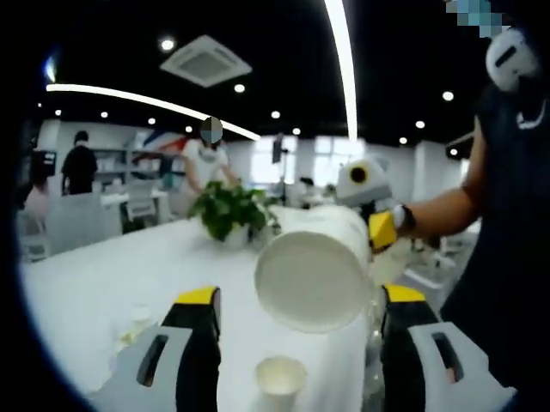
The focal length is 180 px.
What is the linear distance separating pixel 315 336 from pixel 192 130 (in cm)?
666.0

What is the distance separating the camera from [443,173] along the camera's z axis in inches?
145.89

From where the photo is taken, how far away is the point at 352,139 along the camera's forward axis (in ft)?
16.892

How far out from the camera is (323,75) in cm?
251.5

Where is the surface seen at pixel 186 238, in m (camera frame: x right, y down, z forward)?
(-0.566, 0.144, 0.842)

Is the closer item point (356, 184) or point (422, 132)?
point (356, 184)

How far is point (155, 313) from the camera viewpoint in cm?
30.6

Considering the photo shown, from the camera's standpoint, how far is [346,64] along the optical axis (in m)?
1.551

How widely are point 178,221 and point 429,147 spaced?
18.283 ft

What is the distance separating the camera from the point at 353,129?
4154mm

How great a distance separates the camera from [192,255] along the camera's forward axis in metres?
0.670

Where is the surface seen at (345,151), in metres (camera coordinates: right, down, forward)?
(1.611, -1.823, 5.265)

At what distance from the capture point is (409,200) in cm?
470.5

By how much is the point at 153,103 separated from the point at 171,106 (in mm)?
437

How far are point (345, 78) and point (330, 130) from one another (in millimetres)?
3562

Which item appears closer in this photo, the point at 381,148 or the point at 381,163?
the point at 381,163

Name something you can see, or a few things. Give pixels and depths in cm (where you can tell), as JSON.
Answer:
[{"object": "paper cup", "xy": [311, 276]}, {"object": "white bench", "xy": [103, 283]}, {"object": "small cup", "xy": [279, 378]}, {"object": "plant", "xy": [231, 212], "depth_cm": 68.1}]

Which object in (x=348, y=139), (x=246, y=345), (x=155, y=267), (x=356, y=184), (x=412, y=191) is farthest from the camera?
(x=348, y=139)
